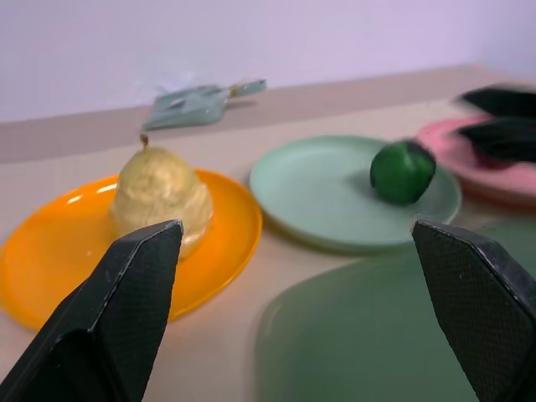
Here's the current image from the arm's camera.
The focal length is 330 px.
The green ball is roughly 54 mm across.
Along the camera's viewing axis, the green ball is 288 mm out.
